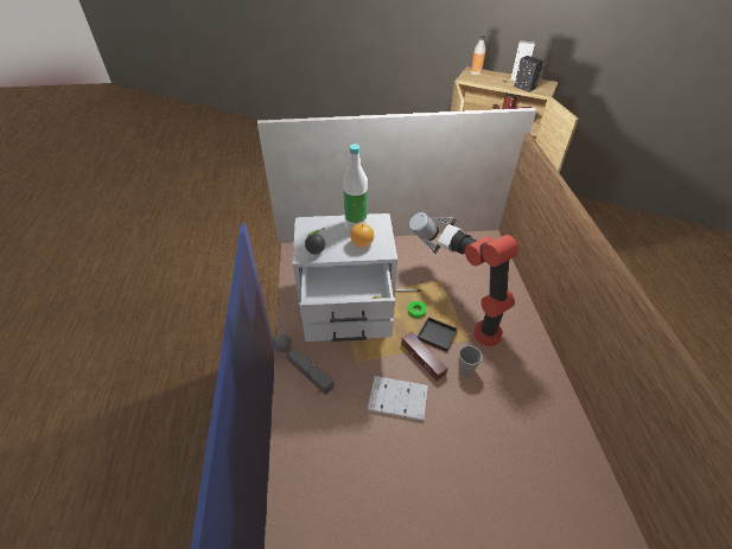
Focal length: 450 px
The point at (314, 293) — depth? (Unit: feet) Return JSON. Answer: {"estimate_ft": 4.9}
Let me know the depth of the jar at pixel (424, 227). (Unit: feet) Return JSON. Answer: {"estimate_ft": 5.4}
Find the distance between the tray at pixel (437, 333) and the camera. (Unit: feet) Return JSON. Answer: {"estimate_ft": 5.4}
Say the depth of the bottle at pixel (355, 191). (Unit: feet) Return JSON. Answer: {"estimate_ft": 4.7}
